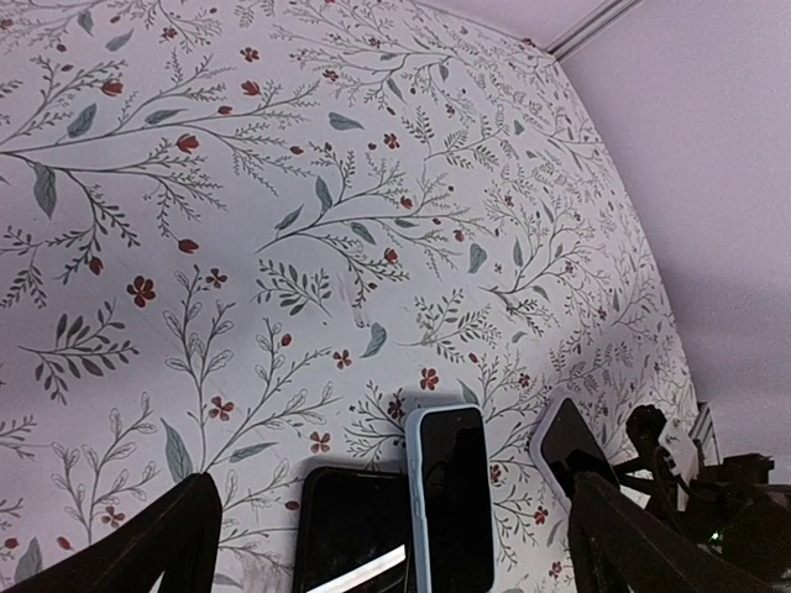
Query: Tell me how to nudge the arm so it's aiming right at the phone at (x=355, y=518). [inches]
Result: 0.9 inches left and 5.0 inches down, roughly.
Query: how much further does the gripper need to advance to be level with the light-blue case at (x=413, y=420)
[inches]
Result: 5.2 inches forward.
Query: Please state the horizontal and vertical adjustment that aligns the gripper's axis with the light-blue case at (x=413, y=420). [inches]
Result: Move the gripper 0.5 inches right and 3.7 inches down.
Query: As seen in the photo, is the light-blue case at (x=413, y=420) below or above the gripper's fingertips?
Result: The light-blue case at (x=413, y=420) appears above the gripper's fingertips in the photo.
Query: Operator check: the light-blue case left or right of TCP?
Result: That's right.
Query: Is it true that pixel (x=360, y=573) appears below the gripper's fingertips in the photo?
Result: Yes.
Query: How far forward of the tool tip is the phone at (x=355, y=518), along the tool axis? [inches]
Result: Around 3.2 inches to go.
